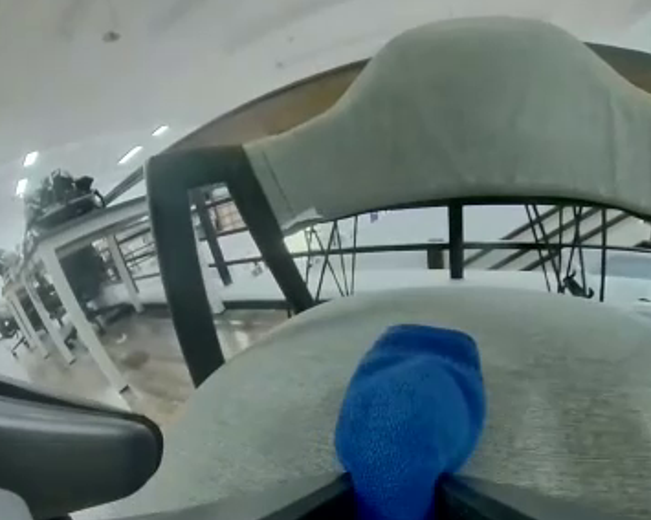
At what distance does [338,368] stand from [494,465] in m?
0.124

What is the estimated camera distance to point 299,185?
13.97 inches

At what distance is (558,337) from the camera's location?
15.7 centimetres

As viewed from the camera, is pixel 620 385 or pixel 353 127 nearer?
pixel 620 385

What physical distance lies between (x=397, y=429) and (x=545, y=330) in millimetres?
172

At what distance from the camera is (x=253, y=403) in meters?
0.174

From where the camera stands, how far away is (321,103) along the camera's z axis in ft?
1.691

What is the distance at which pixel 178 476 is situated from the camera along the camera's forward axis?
0.126 metres

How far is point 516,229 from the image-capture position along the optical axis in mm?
1990

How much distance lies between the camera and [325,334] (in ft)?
0.818

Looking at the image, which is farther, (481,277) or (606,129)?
(481,277)

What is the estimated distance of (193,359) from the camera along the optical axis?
25.3cm

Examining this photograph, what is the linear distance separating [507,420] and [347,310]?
0.201 meters

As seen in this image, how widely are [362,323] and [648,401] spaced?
232 mm

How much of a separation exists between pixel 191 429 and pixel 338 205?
303mm

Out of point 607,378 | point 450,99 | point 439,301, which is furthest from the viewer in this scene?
point 450,99

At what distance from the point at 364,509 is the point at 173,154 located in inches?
11.62

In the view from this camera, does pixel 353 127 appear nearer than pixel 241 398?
No

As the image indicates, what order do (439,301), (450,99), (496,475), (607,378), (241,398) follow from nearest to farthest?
(496,475), (607,378), (241,398), (439,301), (450,99)

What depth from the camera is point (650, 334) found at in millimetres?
125

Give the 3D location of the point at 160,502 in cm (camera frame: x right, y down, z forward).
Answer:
(-10.0, 12.0, 11.0)

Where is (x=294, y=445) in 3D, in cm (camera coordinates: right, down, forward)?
(-2.2, 9.7, 12.9)

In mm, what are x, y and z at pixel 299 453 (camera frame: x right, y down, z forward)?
(-18, 98, 123)
